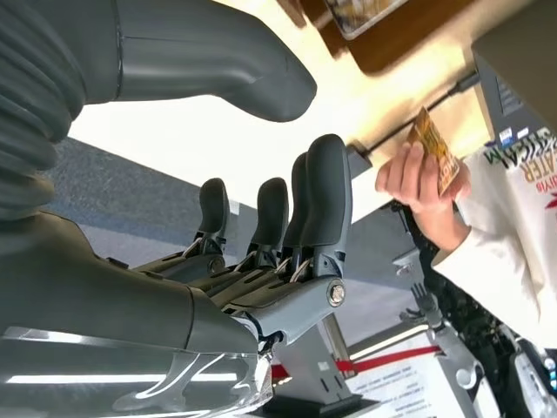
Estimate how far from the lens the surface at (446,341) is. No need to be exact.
67 in
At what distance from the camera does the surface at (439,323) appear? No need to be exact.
69 in
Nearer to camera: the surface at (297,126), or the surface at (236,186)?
the surface at (297,126)
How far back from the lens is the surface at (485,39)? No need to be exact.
13 in
